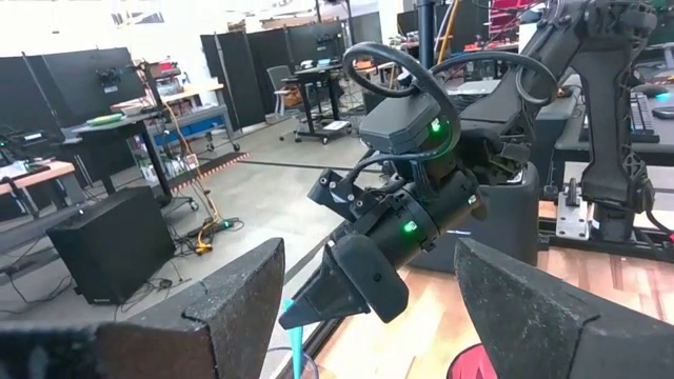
Q: Between the spot at <504, 361> and the spot at <520, 202>, how far is it, in cm? Leave out the unit.
A: 47
Q: Between the spot at <67, 65> and the spot at <83, 302>, how far is it, in cm? Leave out the unit.
A: 164
Q: Between the spot at <75, 75> and the spot at <329, 42>, how far is it, in cm? Leave out the unit.
A: 269
Q: Checking: how far is the spot at <75, 75> from my camera right now, in cm? Leave out the unit.
A: 243
Q: Distance of the spot at <329, 42> from the lens, in cm? Leave out the unit.
A: 419
Q: closer to camera: the spot at <262, 287> or the spot at <67, 65>?
A: spot at <262, 287>
Q: Please verify whether the lens is less than 36 centimetres from the spot at <520, 202>. Answer yes or no.
A: no
